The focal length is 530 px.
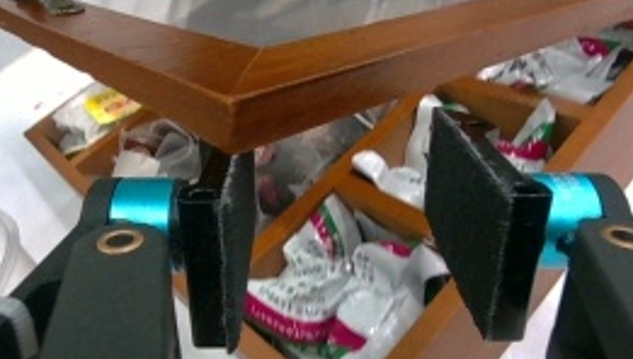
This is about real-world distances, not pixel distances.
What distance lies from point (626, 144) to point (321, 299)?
0.402 feet

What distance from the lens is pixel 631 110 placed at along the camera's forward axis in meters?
0.177

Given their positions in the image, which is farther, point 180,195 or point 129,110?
point 129,110

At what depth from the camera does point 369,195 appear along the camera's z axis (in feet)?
0.570

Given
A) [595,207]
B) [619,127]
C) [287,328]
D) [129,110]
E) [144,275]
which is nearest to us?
[144,275]

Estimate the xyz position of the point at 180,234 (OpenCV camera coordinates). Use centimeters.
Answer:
(-2.0, 0.8, 7.8)

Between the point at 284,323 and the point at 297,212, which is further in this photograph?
the point at 297,212

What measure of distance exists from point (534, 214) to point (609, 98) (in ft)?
0.365

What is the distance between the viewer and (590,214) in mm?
84

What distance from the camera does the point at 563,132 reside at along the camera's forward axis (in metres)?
0.176

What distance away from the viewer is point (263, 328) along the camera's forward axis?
15.9cm

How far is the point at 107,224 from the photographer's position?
77 millimetres

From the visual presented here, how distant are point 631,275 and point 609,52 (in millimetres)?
152

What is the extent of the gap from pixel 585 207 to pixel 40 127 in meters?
0.288

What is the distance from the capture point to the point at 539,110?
0.578 ft

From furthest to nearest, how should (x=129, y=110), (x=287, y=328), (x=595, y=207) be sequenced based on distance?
1. (x=129, y=110)
2. (x=287, y=328)
3. (x=595, y=207)

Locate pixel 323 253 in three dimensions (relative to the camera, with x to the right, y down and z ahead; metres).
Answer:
(0.002, 0.024, 0.170)

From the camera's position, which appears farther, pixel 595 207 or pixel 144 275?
pixel 595 207

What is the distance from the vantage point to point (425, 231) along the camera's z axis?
0.156m

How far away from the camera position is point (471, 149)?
9.5cm

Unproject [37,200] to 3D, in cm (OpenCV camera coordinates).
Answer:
(-18.2, 1.3, 33.6)

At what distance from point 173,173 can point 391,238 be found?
124 mm

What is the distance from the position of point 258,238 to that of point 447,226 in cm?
8.3
